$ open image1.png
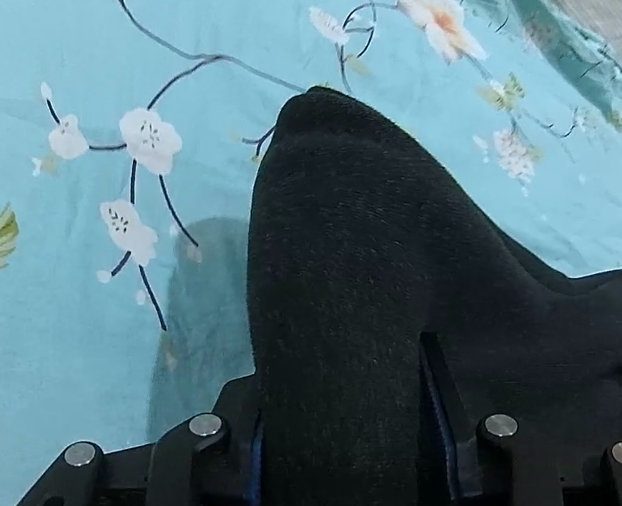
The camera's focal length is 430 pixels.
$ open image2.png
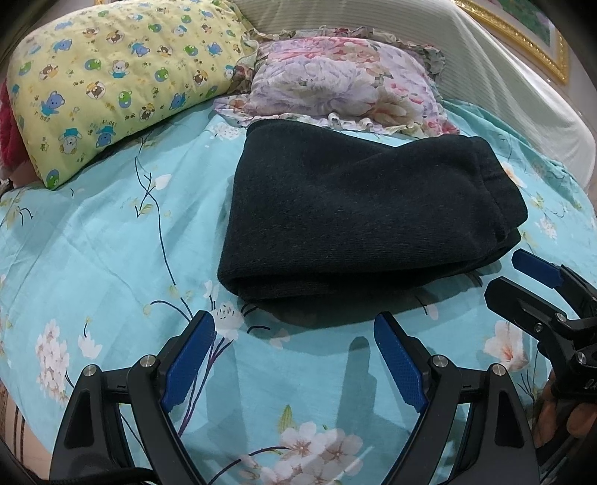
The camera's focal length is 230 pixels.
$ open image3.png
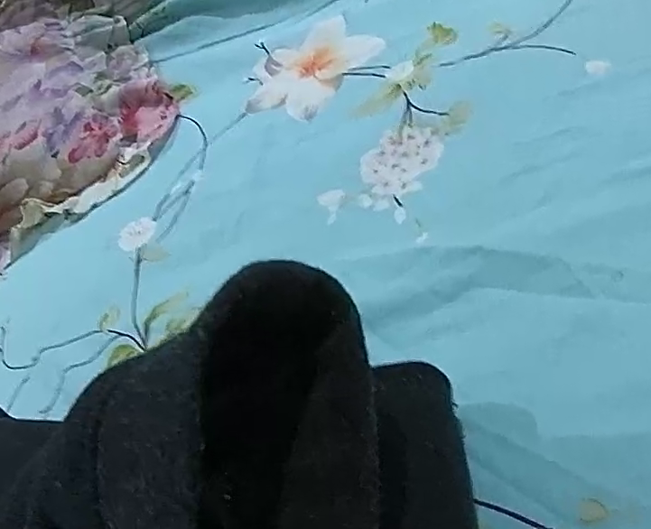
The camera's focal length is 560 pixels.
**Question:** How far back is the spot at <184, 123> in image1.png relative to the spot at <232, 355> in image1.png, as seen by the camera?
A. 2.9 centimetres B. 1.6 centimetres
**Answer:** A. 2.9 centimetres

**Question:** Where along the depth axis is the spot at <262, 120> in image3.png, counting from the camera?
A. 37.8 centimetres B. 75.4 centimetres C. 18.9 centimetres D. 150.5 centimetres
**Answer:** A. 37.8 centimetres

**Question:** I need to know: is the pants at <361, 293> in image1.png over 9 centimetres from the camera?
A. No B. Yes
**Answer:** B. Yes

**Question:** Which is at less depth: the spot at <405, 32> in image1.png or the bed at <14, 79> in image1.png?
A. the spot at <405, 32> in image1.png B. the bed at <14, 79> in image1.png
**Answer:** B. the bed at <14, 79> in image1.png

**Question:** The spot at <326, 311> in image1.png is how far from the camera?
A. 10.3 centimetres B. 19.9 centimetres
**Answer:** A. 10.3 centimetres

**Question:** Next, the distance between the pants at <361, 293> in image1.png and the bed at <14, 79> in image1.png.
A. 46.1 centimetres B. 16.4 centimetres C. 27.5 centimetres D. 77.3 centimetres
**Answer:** B. 16.4 centimetres

